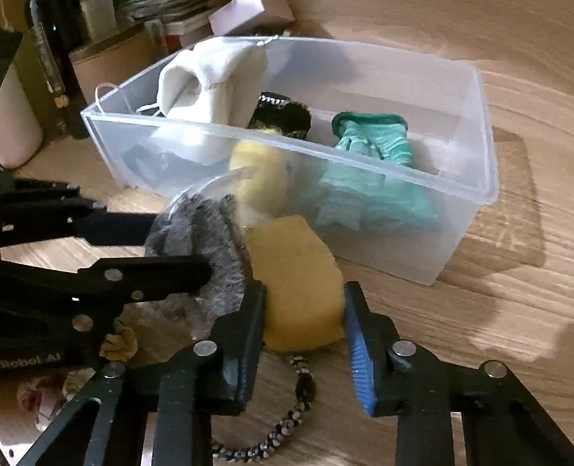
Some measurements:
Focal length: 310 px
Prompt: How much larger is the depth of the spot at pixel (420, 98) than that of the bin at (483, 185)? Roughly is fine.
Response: Around 12 cm

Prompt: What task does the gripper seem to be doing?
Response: It seems to be sorting or picking up small items around a container on a table.

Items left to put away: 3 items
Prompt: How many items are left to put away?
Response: 3 items

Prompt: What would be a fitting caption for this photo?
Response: A black gripper reaches toward small objects beside a clear container on a wooden table.

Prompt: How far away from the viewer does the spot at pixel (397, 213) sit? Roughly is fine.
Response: Around 12 cm

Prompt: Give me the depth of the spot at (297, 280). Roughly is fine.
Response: Around 12 cm

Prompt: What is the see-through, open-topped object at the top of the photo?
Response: It is a clear plastic bin with several items inside.

